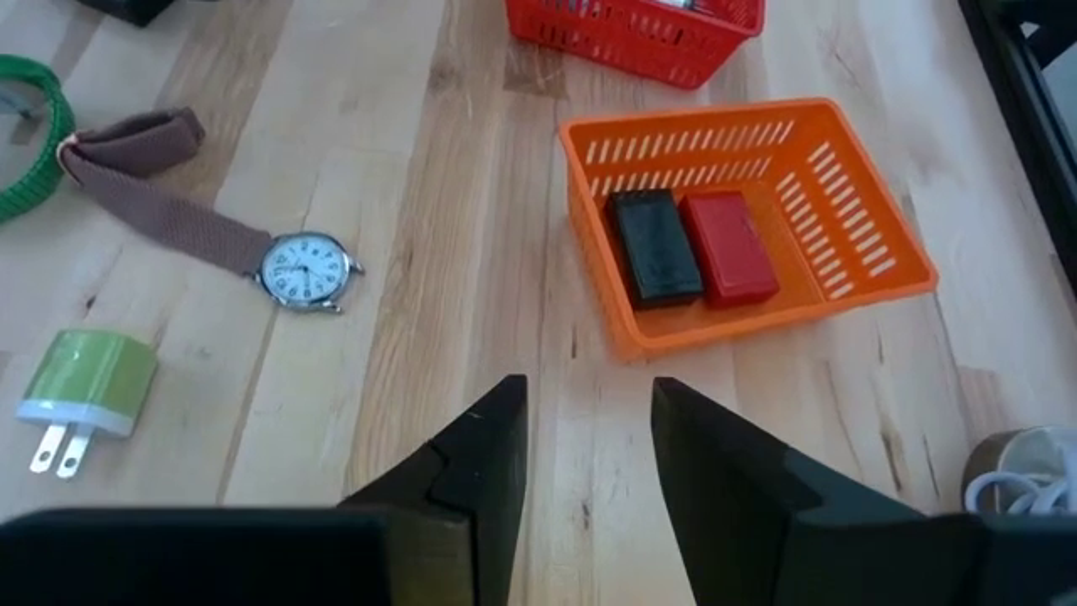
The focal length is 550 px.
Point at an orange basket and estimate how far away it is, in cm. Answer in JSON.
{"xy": [815, 216], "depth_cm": 29.8}
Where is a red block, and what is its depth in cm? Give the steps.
Pixel: (727, 246)
Edges: (712, 193), (746, 303)
Apparent span = sqrt((746 - 712)**2 + (303 - 193)**2) = 115 px
Physical span ~ 6.2 cm
Distance = focal length * physical span / apparent span = 550 * 6.2 / 115 = 29.7 cm
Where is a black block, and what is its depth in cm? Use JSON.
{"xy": [655, 244], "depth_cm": 27.4}
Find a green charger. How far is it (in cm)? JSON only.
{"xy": [84, 396], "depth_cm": 19.5}
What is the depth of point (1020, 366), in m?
0.30
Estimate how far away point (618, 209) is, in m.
0.28
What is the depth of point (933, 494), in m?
0.27
